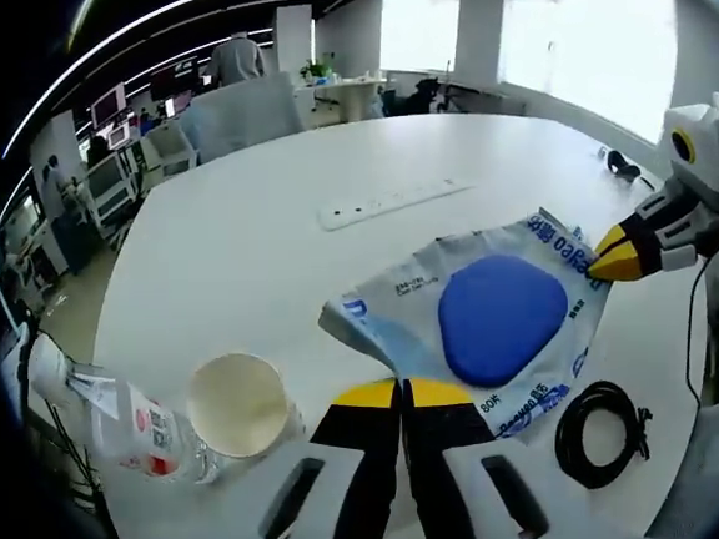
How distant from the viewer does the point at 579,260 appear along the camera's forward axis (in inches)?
6.24

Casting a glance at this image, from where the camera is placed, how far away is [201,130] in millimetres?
811

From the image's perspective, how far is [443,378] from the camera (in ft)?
0.402

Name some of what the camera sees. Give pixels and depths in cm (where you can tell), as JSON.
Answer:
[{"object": "paper cup", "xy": [237, 406], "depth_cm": 16.8}, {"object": "black cable coil", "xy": [602, 418]}, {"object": "white power strip", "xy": [387, 203], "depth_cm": 41.9}, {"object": "white table", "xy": [256, 260], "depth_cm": 34.2}, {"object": "clear printed plastic bag", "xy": [407, 300]}]

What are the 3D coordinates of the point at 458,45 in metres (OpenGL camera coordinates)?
(1.017, 2.553, -2.027)

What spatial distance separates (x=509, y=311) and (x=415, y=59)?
397.7 cm

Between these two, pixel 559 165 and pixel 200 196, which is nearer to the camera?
pixel 200 196

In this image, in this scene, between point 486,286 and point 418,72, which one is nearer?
point 486,286

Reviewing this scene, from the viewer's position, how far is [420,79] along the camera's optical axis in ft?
6.906

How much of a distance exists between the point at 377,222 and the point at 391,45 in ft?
13.906

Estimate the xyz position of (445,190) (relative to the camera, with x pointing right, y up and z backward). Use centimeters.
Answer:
(15.2, 14.4, -44.6)

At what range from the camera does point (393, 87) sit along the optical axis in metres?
2.269

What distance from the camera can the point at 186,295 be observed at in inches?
11.99

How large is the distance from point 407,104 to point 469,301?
2626mm

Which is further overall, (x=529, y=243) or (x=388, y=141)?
(x=388, y=141)

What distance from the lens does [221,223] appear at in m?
0.420

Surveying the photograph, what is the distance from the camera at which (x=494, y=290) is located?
151mm

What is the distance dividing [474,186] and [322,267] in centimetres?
33.5
